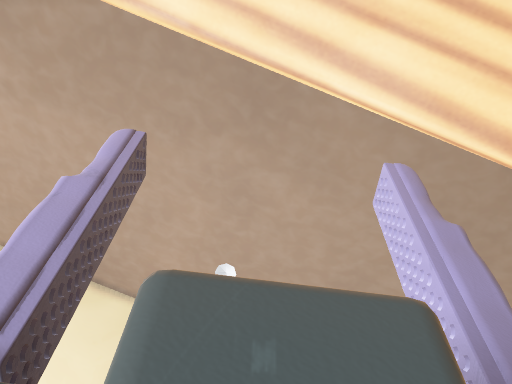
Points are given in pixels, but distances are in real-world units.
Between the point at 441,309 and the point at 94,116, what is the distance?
122.7 cm

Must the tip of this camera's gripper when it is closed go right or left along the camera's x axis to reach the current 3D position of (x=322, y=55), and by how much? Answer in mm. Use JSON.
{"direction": "right", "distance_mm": 27}

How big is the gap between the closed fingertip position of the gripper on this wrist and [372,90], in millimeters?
81

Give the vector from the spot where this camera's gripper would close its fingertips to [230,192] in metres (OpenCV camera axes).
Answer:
(-0.070, 0.009, 1.118)

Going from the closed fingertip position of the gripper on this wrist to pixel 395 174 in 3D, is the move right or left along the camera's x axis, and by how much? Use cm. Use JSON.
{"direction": "right", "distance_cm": 4.3}

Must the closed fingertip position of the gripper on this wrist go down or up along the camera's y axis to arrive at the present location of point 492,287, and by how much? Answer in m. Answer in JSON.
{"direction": "down", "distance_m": 0.029}

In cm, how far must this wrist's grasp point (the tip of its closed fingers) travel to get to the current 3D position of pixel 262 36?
7.7

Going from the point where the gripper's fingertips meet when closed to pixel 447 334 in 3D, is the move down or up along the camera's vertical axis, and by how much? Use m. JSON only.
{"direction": "down", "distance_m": 0.038}

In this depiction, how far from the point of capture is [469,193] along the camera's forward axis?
43.63 inches

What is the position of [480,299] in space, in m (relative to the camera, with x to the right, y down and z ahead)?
(0.048, 0.023, 0.104)

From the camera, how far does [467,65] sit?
202 millimetres

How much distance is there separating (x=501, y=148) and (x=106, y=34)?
1.00m

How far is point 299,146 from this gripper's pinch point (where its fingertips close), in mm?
978

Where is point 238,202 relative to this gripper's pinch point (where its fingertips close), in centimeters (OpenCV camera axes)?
(-4.9, 3.6, 113.5)

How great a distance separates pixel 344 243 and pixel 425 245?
1209 millimetres

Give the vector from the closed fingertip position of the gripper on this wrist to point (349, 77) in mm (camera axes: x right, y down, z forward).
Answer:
(40, -43, 49)

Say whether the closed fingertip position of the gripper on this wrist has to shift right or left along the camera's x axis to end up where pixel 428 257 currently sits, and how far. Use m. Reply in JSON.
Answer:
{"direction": "right", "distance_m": 0.039}

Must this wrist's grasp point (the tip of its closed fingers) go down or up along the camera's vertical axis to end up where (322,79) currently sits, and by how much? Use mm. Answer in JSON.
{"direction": "up", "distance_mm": 43}

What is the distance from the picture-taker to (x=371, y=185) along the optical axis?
1160 mm

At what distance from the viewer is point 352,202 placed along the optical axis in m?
1.21
